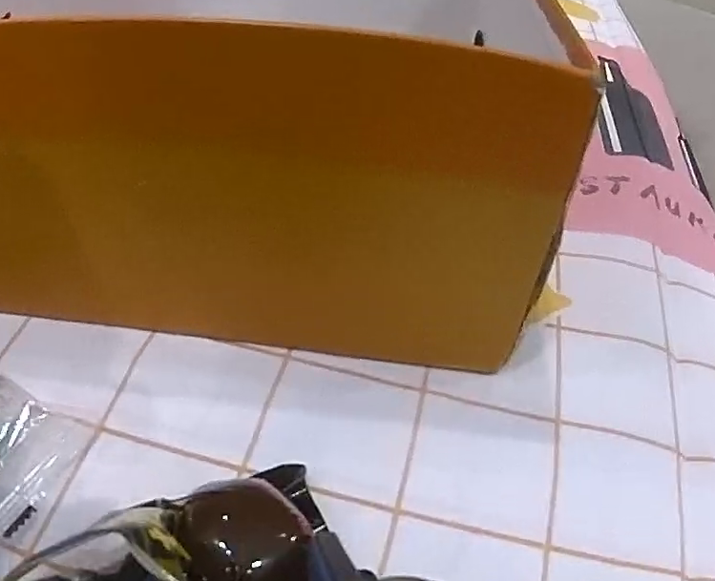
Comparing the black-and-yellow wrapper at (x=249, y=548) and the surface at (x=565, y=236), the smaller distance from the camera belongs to the black-and-yellow wrapper at (x=249, y=548).
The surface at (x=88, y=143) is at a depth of 19.0 cm.
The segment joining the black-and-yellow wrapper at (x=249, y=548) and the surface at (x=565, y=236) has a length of 23.7 cm.
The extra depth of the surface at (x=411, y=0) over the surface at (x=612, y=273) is 6.0 cm.
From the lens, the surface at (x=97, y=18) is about 16.6 cm away.
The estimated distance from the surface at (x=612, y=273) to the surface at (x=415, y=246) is 12.9 cm.
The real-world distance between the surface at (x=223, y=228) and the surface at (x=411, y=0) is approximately 21.5 cm.
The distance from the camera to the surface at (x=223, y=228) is 21.0 cm.
